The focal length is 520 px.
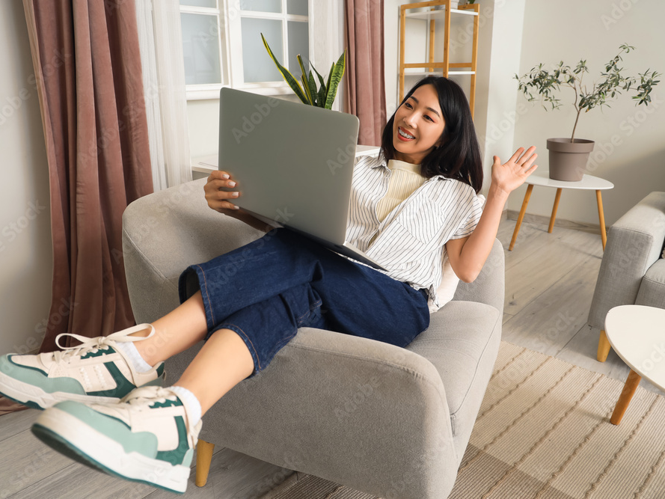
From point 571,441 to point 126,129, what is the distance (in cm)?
176

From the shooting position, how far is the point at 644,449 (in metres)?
1.50

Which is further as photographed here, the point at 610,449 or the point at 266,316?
the point at 610,449

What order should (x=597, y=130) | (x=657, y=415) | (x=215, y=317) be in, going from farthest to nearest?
1. (x=597, y=130)
2. (x=657, y=415)
3. (x=215, y=317)

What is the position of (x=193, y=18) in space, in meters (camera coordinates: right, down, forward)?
(-0.58, -0.96, 2.16)

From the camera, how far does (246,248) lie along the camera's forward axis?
1.11 m

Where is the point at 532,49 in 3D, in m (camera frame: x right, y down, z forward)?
(1.31, -1.31, 3.47)

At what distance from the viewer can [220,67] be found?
7.60 ft

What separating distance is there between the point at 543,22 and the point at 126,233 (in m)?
3.19

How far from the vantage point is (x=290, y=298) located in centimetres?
108

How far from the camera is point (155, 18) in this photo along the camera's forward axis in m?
1.87

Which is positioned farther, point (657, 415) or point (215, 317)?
point (657, 415)

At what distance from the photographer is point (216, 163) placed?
2078 millimetres

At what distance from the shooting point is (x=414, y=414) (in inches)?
37.1

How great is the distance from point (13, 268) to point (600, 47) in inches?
130

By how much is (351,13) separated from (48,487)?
2.33 m

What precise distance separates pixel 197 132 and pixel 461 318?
1.44 meters

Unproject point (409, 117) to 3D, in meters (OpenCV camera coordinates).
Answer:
(0.21, -0.37, 1.46)

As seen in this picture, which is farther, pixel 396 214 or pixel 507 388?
pixel 507 388

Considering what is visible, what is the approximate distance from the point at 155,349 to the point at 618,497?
1184 millimetres

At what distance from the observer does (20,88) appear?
5.45 ft

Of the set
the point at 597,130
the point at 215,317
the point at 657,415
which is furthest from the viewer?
the point at 597,130

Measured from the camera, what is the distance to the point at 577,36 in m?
3.26
